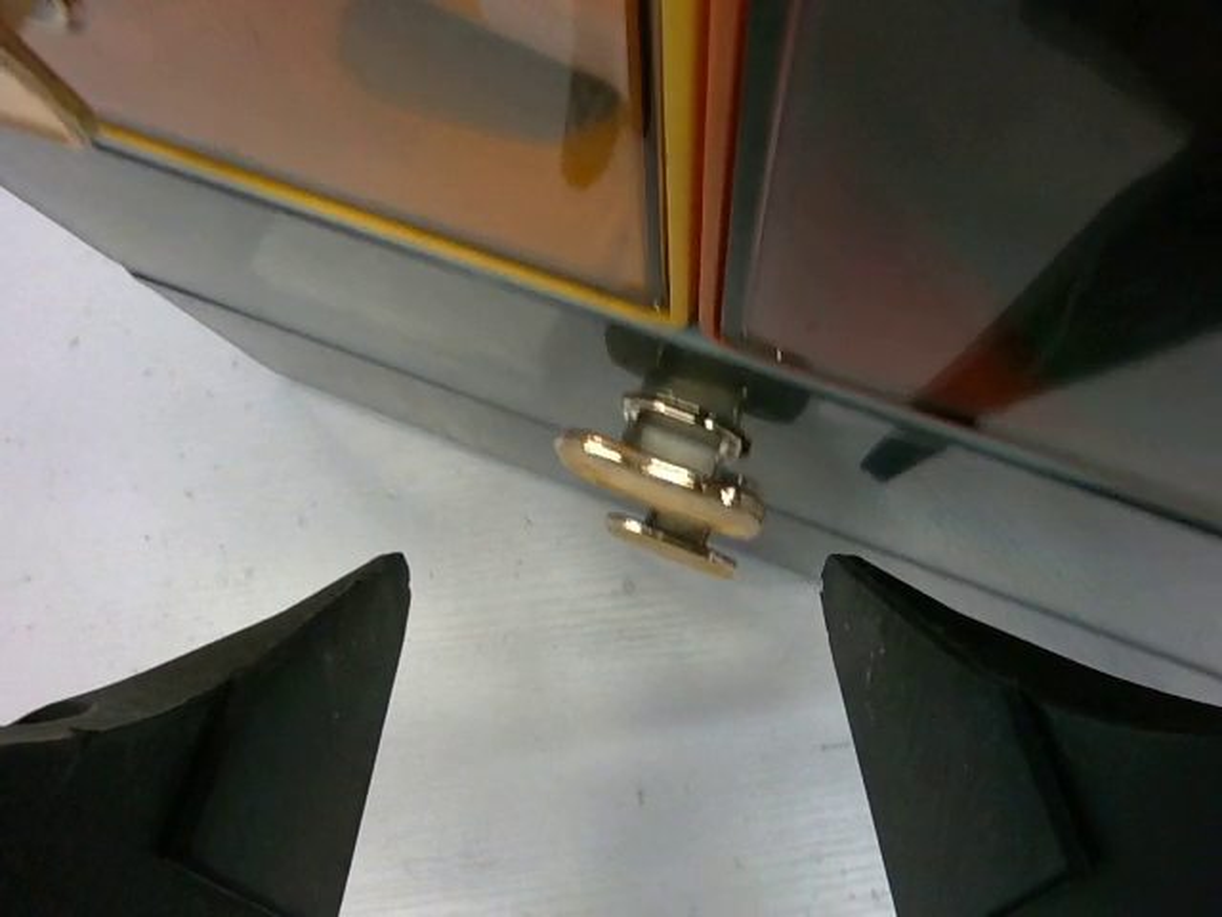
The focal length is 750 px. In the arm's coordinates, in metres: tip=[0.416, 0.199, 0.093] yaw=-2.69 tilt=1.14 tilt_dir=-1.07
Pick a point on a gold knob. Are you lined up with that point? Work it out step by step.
Gold knob: pixel (659, 482)
Going straight down, the gripper lands at: (645, 625)
Gap right in the image ≈ 0.011 m
Gap up in the image ≈ 0.012 m
Image right, in the arm's axes = (cos(yaw), sin(yaw)) = (cos(-2.69), sin(-2.69)) = (-0.900, -0.436)
Image up, in the arm's axes = (-sin(yaw), cos(yaw)) = (0.436, -0.900)
Move = gap right * image right + gap up * image up = 0.011 * (-0.900, -0.436) + 0.012 * (0.436, -0.900) = (-0.005, -0.016) m
Target = tip + move = (0.416, 0.199) + (-0.005, -0.016) = (0.411, 0.183) m
Length of the move = sqrt((-0.005)^2 + (-0.016)^2) = 0.017 m
Lined up (within 0.02 m)? 0.017 < 0.02, so yes
